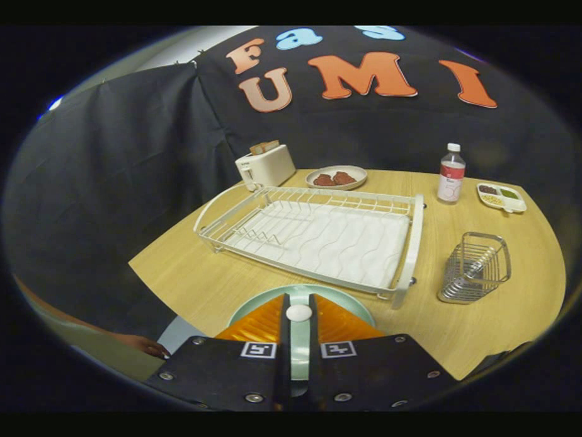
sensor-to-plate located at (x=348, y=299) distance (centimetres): 26.2
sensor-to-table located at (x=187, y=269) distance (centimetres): 47.4
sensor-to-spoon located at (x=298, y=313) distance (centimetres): 11.2
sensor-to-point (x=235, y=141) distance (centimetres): 106.8
